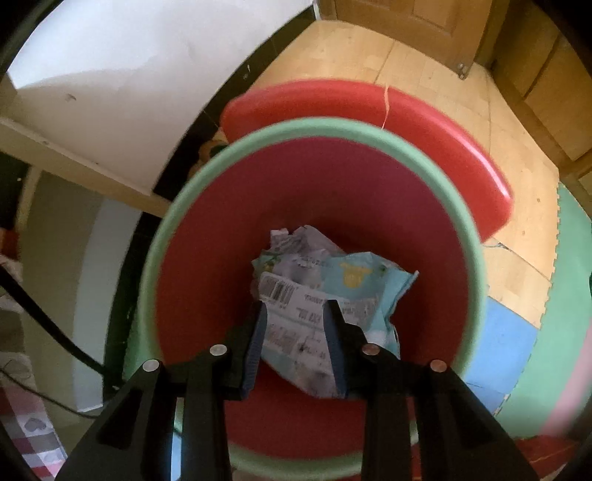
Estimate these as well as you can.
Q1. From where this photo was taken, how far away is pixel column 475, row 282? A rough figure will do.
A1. About 5 inches

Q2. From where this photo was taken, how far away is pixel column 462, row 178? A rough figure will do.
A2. About 6 inches

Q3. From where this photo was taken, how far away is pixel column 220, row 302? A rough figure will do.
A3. About 9 inches

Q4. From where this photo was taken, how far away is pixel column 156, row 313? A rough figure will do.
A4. About 6 inches

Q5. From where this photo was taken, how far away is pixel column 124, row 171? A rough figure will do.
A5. About 20 inches

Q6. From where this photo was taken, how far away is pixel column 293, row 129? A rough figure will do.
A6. About 6 inches

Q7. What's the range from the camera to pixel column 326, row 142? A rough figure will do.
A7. About 6 inches

